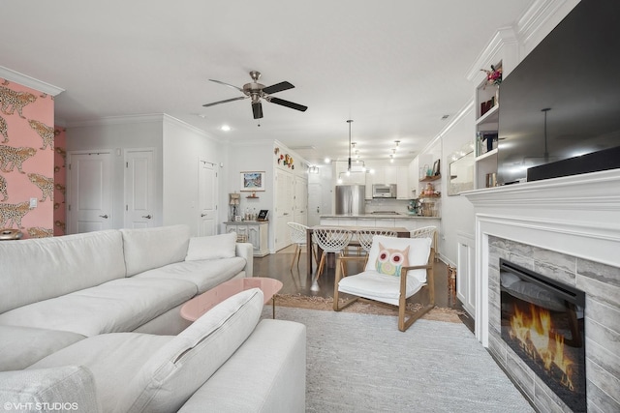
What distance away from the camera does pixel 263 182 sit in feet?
20.8

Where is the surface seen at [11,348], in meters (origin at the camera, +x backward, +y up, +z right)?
(-1.23, -0.62, -1.30)

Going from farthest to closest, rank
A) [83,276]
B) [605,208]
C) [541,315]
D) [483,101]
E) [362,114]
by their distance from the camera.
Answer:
[362,114]
[483,101]
[83,276]
[541,315]
[605,208]

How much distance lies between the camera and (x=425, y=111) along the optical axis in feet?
14.4

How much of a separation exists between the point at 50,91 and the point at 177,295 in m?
3.32

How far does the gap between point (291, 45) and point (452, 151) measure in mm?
3443

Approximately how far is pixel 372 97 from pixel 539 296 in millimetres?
2998

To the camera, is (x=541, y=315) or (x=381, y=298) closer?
(x=541, y=315)

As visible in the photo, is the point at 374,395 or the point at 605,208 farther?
the point at 374,395

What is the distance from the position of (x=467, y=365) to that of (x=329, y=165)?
8221mm

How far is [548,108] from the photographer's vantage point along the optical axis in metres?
1.59

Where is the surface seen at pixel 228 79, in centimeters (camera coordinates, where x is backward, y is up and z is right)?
(-331, 148, -95)

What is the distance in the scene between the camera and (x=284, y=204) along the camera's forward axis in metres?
7.05

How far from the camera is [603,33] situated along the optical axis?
124 cm

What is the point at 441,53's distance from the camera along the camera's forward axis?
8.96ft

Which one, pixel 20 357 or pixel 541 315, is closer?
pixel 20 357

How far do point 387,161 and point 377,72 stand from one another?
587 cm

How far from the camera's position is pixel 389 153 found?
7.66 m

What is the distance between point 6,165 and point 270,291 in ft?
11.2

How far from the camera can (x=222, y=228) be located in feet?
20.6

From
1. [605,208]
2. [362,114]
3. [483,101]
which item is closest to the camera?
[605,208]

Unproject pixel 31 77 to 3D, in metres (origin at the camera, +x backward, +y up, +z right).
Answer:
(-3.28, 1.49, -3.21)

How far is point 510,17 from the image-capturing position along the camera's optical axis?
2.22 m
